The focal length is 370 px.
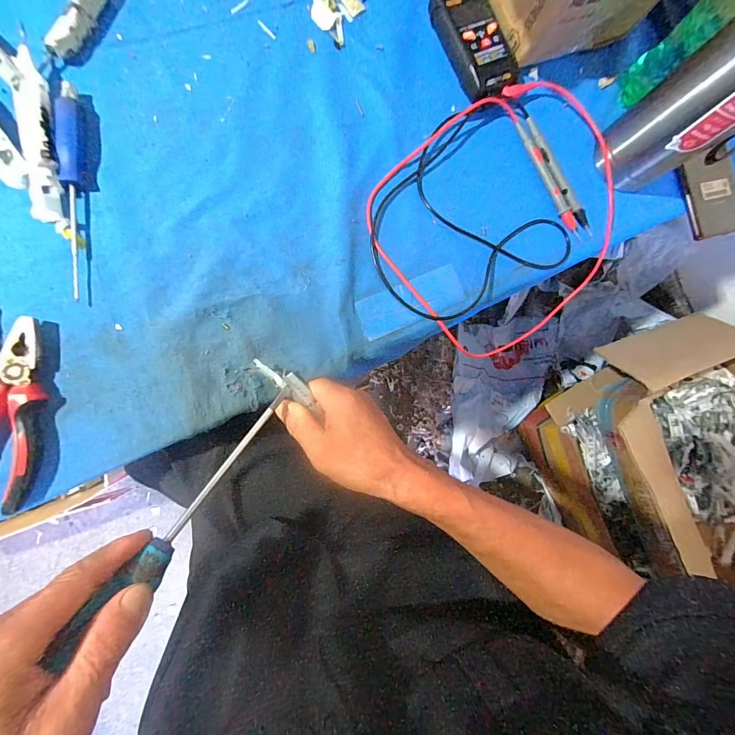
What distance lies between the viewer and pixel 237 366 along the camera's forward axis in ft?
1.137

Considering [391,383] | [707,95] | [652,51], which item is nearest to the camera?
[707,95]

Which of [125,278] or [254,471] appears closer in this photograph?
[125,278]

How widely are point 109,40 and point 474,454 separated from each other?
0.967 m

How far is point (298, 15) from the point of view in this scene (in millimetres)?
373

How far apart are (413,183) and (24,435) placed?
421mm

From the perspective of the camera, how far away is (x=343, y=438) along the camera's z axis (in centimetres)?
31.1

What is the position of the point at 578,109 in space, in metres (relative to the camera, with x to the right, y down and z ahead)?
(0.234, -0.286, 0.410)

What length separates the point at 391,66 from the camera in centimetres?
38.8

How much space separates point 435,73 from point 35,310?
1.495 feet

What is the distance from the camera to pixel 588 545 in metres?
0.298

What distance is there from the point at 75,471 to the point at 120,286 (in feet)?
0.554

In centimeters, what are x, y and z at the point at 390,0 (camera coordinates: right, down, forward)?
(2.4, -38.8, 39.1)

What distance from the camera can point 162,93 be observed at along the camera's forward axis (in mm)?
351

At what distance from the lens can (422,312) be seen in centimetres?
37.5

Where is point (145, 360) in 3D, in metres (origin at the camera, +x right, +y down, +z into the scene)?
(-0.202, -0.007, 0.336)

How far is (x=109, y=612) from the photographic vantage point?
208mm

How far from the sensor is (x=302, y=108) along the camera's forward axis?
369 millimetres

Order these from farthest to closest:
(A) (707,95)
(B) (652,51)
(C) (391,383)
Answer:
(C) (391,383)
(B) (652,51)
(A) (707,95)

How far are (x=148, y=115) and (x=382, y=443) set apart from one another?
0.374 metres

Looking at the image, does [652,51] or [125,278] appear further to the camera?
[652,51]

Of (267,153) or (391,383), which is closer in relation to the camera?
(267,153)

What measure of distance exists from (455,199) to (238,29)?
0.892 ft
